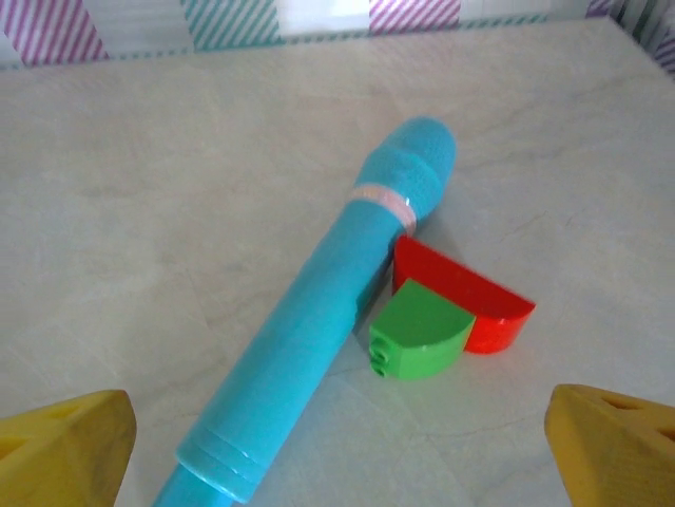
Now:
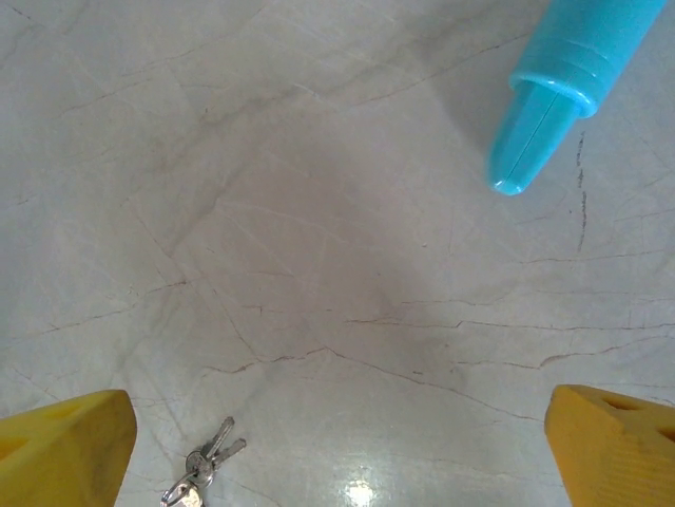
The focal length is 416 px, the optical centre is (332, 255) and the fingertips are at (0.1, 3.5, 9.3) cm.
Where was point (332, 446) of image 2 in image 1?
out of view
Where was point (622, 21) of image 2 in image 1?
[261, 422]
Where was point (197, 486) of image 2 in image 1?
out of view
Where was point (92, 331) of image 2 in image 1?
out of view
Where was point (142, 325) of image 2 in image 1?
out of view
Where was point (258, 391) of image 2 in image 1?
out of view
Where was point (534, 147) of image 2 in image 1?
out of view
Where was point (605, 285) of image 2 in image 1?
out of view
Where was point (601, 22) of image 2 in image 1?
[240, 417]
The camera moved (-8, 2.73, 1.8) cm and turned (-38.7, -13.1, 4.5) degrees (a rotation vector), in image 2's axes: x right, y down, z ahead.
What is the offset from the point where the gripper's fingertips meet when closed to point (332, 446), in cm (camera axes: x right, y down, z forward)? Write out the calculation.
Match in image 1: out of view, so can't triangulate
Depth by eye ~ 19.2 cm
Right of the camera = (x - centre x) * depth / focal length = (332 - 332) * 19.2 / 416 = 0.0 cm
Down from the camera = (y - centre y) * depth / focal length = (446 - 255) * 19.2 / 416 = 8.8 cm
Offset = (right, down, depth) - fingertips = (0.0, 8.8, 19.2) - (0.1, 3.5, 9.3) = (-0.1, 5.3, 9.9) cm
Would the fingertips close on that exact spot? no
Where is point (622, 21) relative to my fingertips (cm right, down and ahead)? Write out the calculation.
Match in image 1: (261, 422)
Lens distortion: small
Corrected for the turn = (261, 422) rotated by (38.7, 13.1, -4.5) degrees = (363, 129)
Shift in x = 363 - 622 = -259 px
Pixels from centre = 363 - 332 = 31 px
Depth = (focal length * move right - pixels from centre * move ahead) / shift = (416 * (-8) - 31 * 1.8) / (-259) = (-3328 - 55.8) / (-259) = -3383.8 / (-259) = 13.1 cm
Right of the camera = (x - centre x) * depth / focal length = (622 - 332) * 13.1 / 416 = 9.1 cm
Down from the camera = (y - centre y) * depth / focal length = (21 - 255) * 13.1 / 416 = -7.4 cm
Offset = (right, down, depth) - fingertips = (9.1, -7.4, 13.1) - (0.1, 3.5, 9.3) = (9.0, -10.9, 3.8) cm
Would the fingertips close on that exact spot? no
